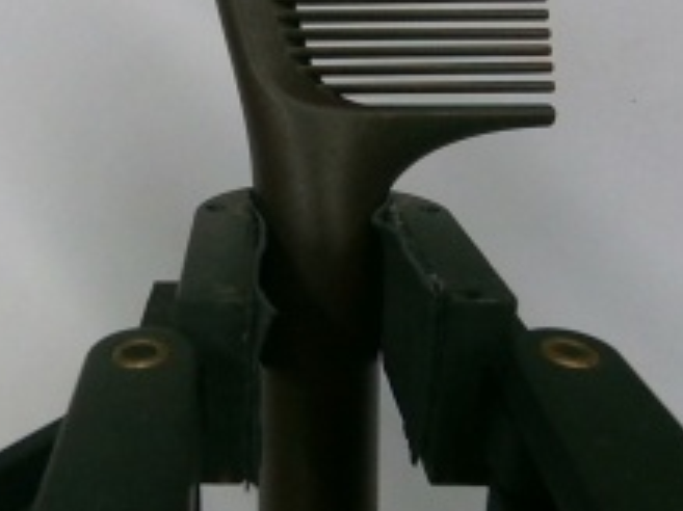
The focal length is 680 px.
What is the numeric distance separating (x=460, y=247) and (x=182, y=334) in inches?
1.44

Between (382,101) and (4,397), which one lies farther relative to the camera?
(4,397)

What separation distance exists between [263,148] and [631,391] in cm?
5.4

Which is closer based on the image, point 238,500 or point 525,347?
point 525,347

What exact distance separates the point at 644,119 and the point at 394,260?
0.486 feet

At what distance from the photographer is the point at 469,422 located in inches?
3.12

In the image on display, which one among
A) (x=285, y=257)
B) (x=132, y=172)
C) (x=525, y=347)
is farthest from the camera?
(x=132, y=172)

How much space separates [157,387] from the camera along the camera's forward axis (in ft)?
0.21

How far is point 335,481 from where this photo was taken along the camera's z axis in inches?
3.76

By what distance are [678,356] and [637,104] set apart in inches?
2.89

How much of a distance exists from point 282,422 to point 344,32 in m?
0.06

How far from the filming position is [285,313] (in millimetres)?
95

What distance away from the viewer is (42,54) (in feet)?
0.62

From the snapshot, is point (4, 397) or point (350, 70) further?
point (4, 397)

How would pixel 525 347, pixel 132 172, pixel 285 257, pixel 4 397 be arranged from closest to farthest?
pixel 525 347, pixel 285 257, pixel 4 397, pixel 132 172

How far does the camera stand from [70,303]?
16.9cm

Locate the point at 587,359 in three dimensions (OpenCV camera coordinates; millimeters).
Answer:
(25, 11, 74)

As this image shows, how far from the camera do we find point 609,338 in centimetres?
18.6

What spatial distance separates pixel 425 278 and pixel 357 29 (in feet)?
0.13

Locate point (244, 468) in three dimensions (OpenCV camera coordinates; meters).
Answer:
(-0.011, 0.024, 0.078)

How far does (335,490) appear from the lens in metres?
0.10

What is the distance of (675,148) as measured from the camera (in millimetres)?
205

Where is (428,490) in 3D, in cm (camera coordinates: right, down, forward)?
(2.0, 5.6, 16.9)
